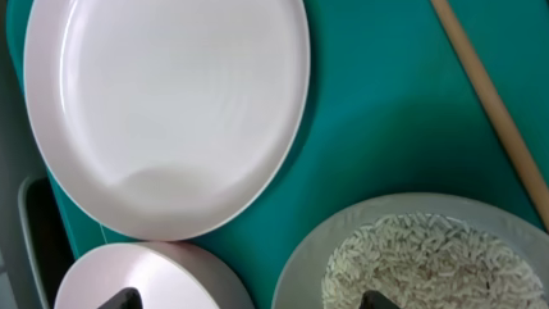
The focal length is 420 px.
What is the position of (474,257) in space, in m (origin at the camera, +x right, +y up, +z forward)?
(0.086, -0.044, 0.184)

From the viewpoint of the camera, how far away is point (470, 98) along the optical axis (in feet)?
0.61

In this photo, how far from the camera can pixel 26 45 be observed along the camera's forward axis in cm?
24.8

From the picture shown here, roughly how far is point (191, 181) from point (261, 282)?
6.8 centimetres

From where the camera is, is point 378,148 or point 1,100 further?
point 1,100

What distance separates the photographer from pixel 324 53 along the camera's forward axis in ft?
0.68

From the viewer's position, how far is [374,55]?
0.20 meters

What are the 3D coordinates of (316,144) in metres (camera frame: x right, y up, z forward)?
(0.021, 0.005, 0.211)

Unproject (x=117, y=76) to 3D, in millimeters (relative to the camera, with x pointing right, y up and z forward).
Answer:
(-96, 48, 248)

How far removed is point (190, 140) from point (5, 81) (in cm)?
14.8

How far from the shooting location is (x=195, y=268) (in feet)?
0.65

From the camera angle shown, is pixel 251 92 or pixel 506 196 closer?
pixel 506 196

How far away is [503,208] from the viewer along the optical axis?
0.607 feet

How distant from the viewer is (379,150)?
0.20 metres

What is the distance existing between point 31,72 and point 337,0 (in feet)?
0.63

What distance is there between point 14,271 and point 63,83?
0.12 metres

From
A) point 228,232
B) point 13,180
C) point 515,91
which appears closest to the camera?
point 515,91

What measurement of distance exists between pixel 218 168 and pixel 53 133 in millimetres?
115

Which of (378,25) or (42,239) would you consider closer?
(378,25)

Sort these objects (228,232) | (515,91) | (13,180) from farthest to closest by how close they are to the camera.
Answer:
1. (13,180)
2. (228,232)
3. (515,91)

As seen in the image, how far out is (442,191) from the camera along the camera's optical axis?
0.633 feet

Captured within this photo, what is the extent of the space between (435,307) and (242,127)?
4.85 inches

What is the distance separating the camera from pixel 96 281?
22.0cm
